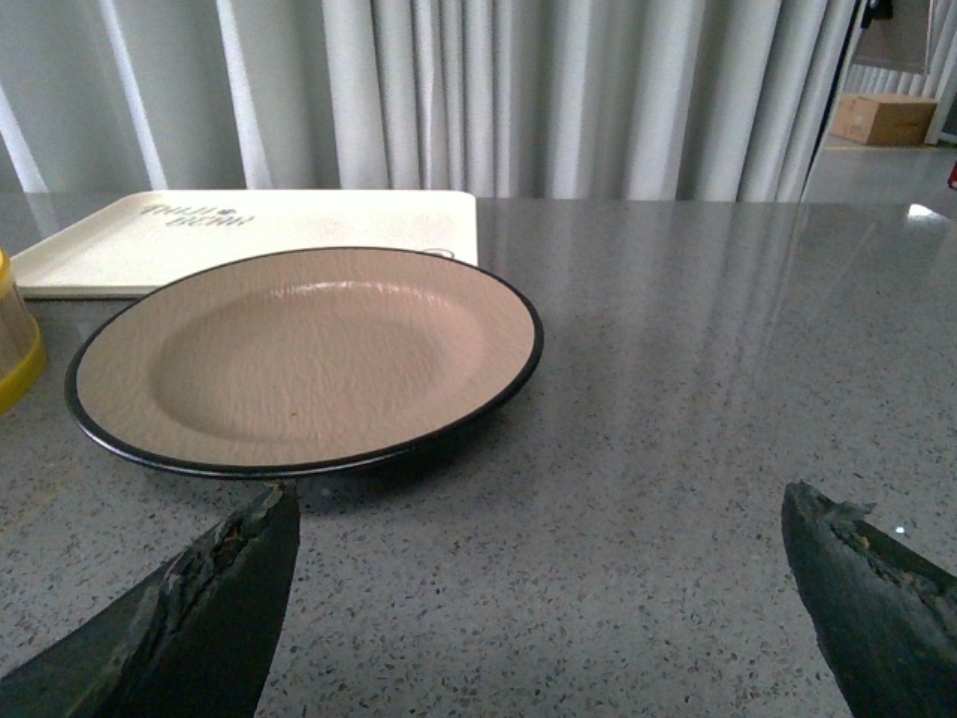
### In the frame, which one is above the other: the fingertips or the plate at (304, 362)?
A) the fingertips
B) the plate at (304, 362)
B

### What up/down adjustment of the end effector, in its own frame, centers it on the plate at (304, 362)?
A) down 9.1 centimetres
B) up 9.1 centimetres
A

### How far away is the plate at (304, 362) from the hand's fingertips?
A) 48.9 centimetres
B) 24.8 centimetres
B

